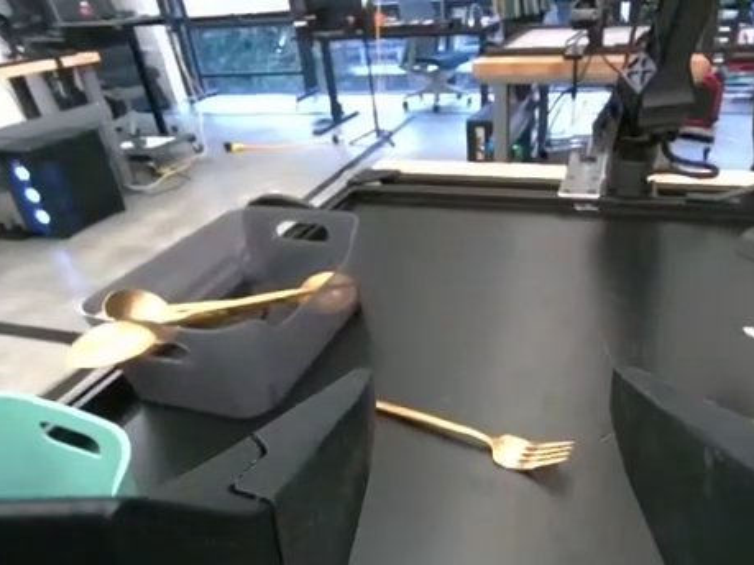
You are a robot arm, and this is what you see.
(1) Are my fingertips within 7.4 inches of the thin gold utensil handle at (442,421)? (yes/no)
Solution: no
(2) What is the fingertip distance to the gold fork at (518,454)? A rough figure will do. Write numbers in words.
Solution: nine inches
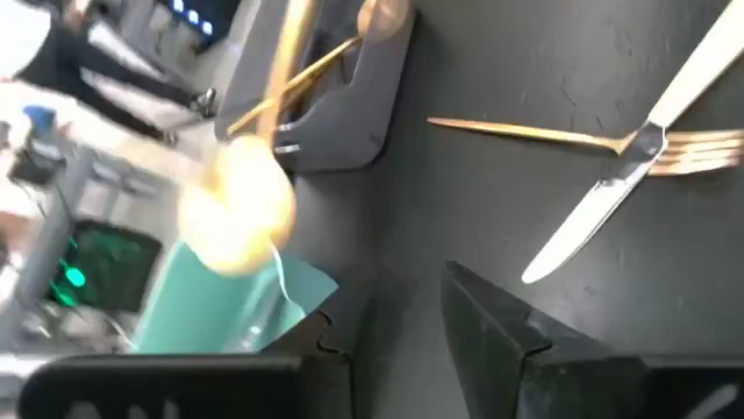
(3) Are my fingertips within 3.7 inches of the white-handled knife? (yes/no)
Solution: no
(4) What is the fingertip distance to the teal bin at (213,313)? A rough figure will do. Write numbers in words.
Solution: ten inches
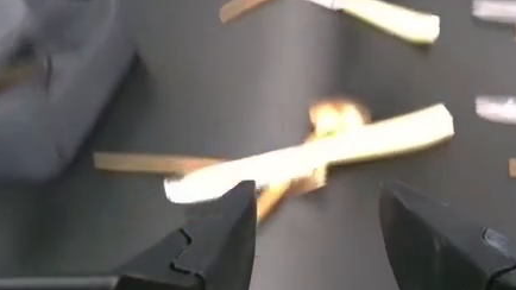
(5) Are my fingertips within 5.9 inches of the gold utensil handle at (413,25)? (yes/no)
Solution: no
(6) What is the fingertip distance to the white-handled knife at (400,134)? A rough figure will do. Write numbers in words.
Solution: eight inches
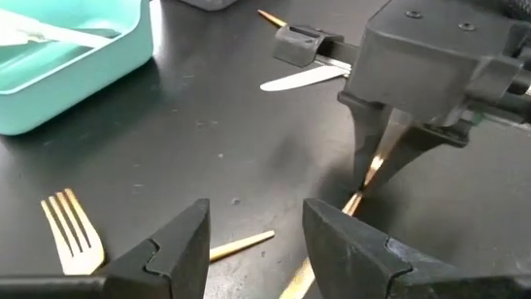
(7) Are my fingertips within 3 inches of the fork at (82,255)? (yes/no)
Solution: no
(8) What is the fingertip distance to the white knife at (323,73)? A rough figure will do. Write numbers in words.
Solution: ten inches
